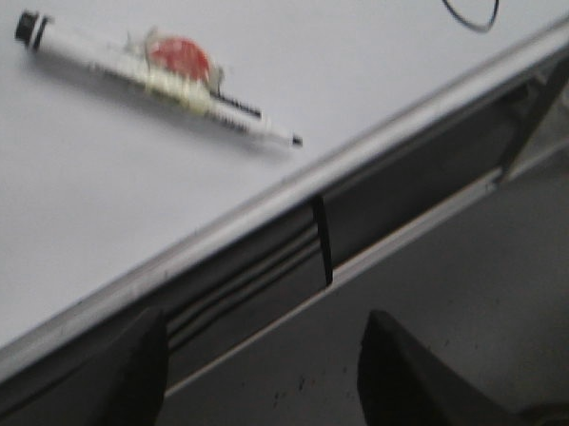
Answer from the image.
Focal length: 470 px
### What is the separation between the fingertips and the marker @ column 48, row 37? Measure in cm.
From the end effector fingertips to the marker it is 16.0cm.

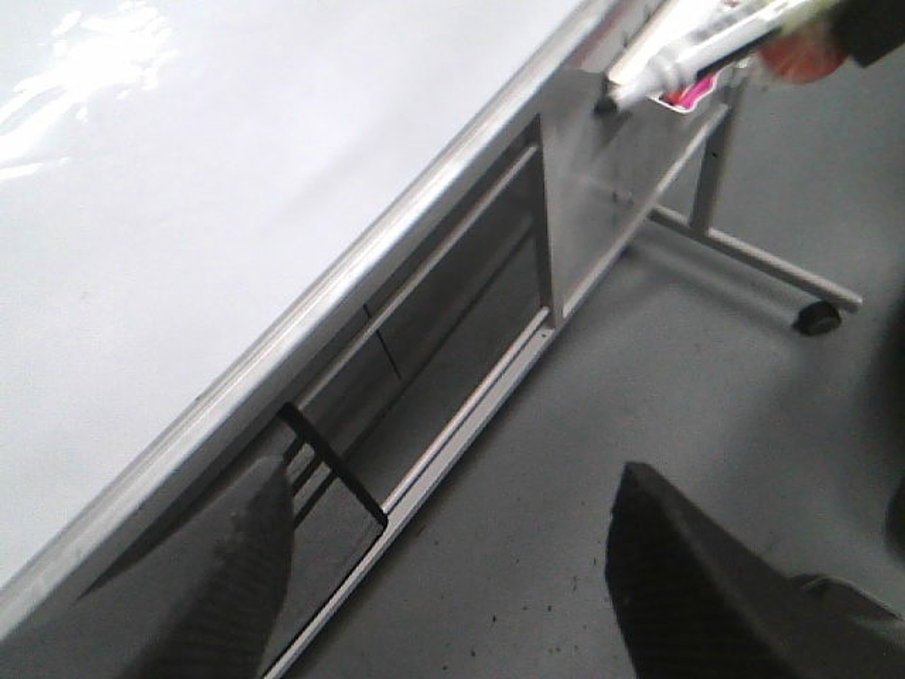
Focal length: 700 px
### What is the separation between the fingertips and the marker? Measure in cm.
From the end effector fingertips to the marker it is 16.5cm.

